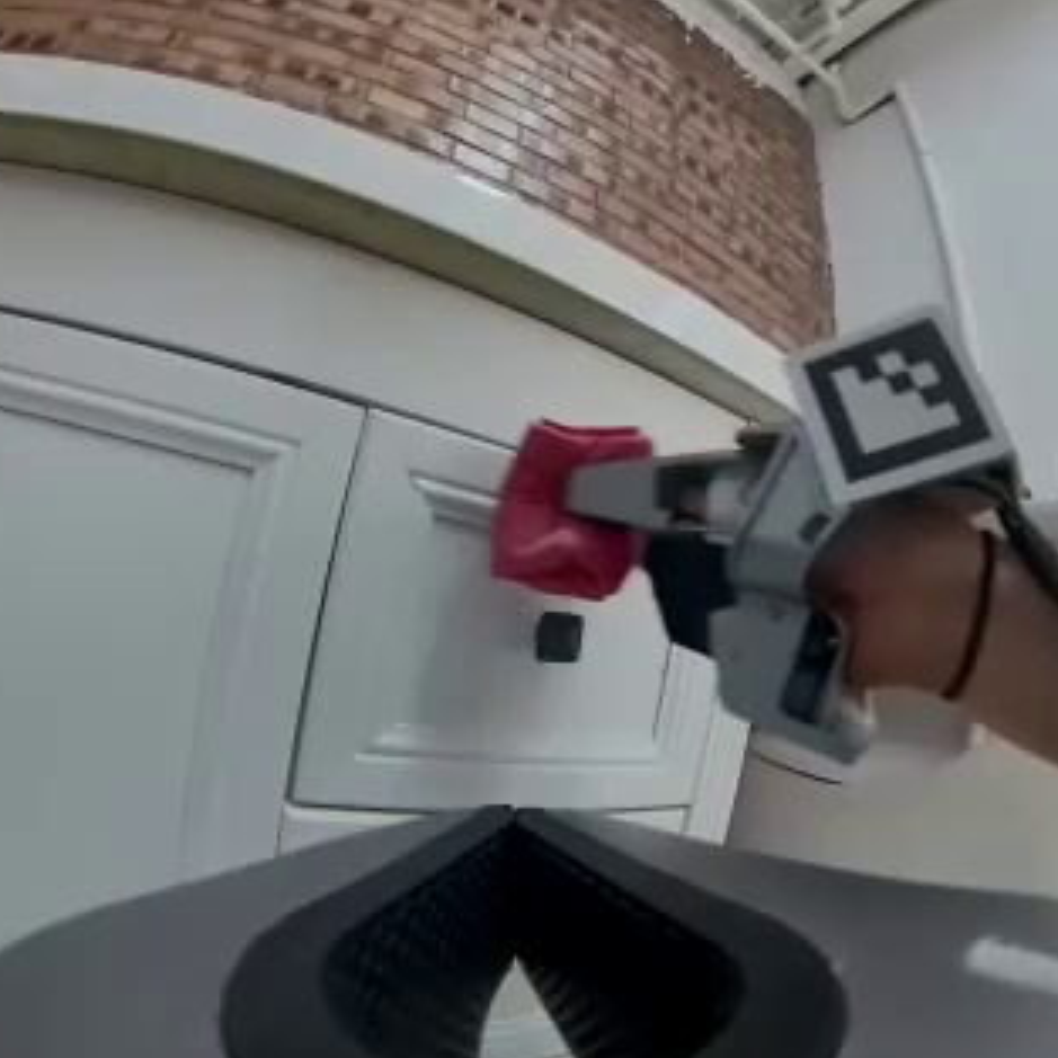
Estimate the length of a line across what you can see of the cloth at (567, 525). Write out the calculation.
True size ≈ 8.8 cm
Edge pixels: (561, 595), (577, 426)
Size in the image = √((577 - 561)² + (595 - 426)²) = 170 px
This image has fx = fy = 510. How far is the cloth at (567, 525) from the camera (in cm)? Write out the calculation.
Depth = focal length × true size / size in the image = 510 × 8.8 / 170 = 26.4 cm
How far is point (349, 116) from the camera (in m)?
0.701
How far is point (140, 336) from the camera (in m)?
0.226
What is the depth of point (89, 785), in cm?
21.1
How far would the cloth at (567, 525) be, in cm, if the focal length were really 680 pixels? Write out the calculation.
Depth = focal length × true size / size in the image = 680 × 8.8 / 170 = 35.2 cm
